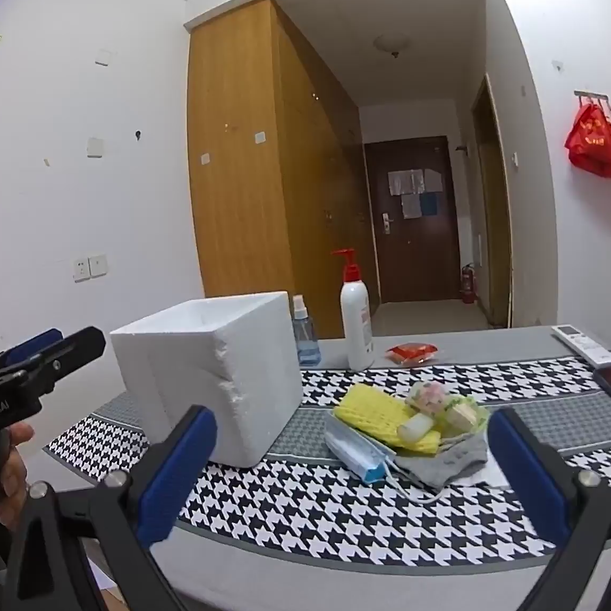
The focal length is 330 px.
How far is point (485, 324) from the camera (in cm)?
290.2
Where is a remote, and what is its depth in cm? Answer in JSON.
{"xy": [585, 344], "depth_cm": 44.9}
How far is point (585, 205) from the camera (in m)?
1.103
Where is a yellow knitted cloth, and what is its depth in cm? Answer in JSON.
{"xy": [383, 418], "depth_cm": 32.3}
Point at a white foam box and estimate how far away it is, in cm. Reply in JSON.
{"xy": [215, 368], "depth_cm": 28.9}
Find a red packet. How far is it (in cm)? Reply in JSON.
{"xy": [412, 352], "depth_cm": 53.1}
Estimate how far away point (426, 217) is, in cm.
377.2
